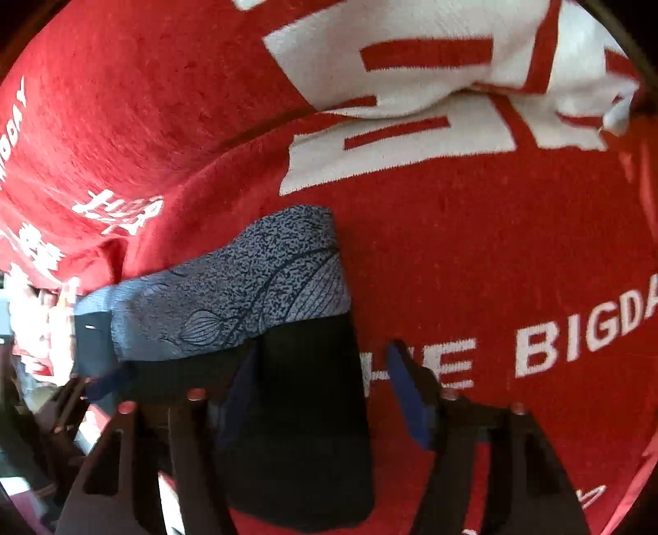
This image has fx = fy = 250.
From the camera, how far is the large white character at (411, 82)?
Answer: Approx. 4.5 in
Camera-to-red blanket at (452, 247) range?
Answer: Approx. 4.7 in
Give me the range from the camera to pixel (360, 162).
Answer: Approx. 6.0 in
